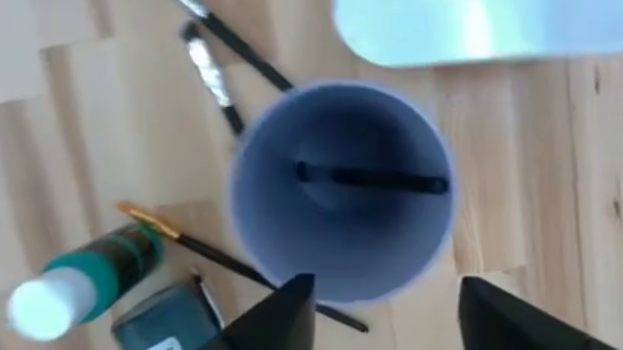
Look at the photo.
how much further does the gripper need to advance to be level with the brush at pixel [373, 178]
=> 0.16 metres
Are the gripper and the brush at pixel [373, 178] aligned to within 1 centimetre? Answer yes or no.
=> No
